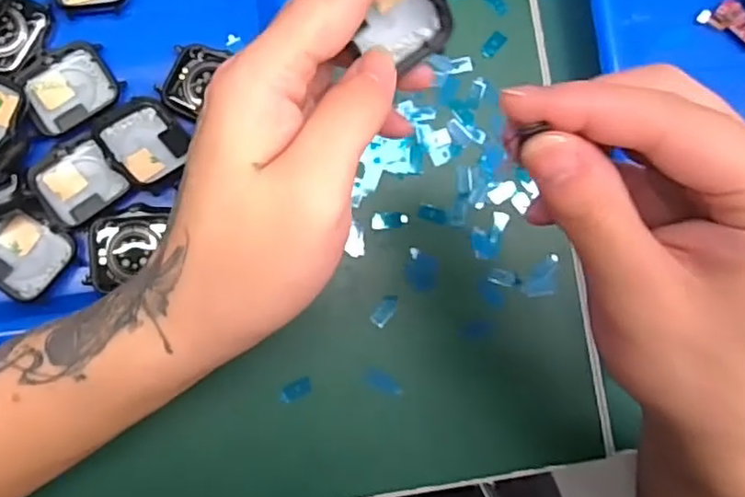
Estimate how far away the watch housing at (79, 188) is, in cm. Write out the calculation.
Opposite edges: (44, 206), (109, 159)
Actual span: about 3.9 cm
Span in pixels = sqrt((109 - 44)^2 + (206 - 159)^2) = 80 px
Focal length: about 640 px
Distance from the camera = focal length * actual span / span in pixels = 640 * 3.9 / 80 = 31.2 cm
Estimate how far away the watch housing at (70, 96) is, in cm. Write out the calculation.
Opposite edges: (29, 112), (106, 64)
Actual span: about 4.4 cm
Span in pixels = sqrt((106 - 29)^2 + (112 - 64)^2) = 91 px
Distance from the camera = focal length * actual span / span in pixels = 640 * 4.4 / 91 = 30.9 cm
